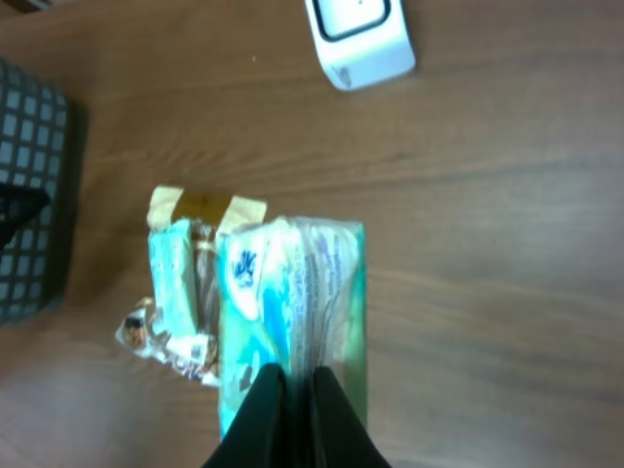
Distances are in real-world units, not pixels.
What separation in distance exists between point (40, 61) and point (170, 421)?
2.113ft

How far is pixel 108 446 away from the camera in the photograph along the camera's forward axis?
0.571m

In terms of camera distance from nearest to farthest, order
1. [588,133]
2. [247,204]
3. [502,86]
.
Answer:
[588,133] < [502,86] < [247,204]

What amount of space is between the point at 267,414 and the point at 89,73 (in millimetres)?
746

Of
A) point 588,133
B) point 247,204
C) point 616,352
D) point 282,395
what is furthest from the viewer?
point 247,204

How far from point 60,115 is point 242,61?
11.69 inches

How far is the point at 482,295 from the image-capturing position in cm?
38.5

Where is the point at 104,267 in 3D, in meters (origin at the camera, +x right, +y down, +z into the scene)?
(-0.299, 0.048, 0.605)

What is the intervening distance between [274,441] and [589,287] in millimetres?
372

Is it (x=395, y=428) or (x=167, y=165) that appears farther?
(x=167, y=165)

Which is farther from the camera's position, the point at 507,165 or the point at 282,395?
the point at 507,165

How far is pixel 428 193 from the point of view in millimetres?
416

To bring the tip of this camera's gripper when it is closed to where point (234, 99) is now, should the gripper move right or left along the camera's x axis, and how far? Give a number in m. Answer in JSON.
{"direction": "left", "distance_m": 0.097}

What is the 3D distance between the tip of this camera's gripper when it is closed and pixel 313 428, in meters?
0.019

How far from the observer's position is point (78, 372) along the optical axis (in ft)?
2.001

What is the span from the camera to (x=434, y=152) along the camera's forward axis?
0.417 meters

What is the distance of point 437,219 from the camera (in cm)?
40.9

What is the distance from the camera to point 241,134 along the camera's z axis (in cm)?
52.1

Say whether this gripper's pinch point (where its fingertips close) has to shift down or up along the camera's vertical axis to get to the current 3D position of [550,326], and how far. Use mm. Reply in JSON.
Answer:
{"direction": "down", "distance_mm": 45}

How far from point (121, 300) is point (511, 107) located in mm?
534

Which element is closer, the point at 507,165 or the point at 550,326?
the point at 550,326

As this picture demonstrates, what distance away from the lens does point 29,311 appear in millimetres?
590

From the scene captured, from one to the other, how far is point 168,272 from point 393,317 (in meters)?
0.247

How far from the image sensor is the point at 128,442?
1.827 ft

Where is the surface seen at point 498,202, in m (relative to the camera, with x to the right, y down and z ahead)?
(0.171, -0.029, 0.387)

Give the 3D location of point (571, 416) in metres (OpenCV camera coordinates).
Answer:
(0.215, 0.151, 0.347)

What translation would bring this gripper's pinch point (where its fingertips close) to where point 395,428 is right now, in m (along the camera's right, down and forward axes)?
(0.082, 0.154, 0.313)
